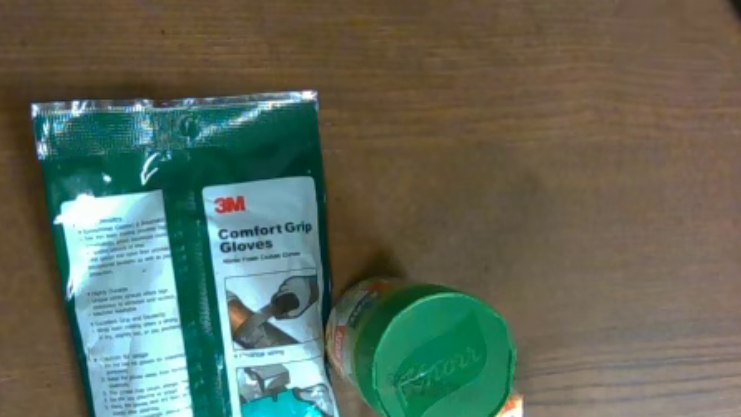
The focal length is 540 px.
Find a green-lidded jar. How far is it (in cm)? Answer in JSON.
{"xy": [421, 346], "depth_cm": 22.5}
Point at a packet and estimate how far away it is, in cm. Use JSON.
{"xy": [185, 178], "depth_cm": 27.2}
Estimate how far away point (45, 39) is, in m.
0.265
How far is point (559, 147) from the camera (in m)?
0.318
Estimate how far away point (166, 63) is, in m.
0.276
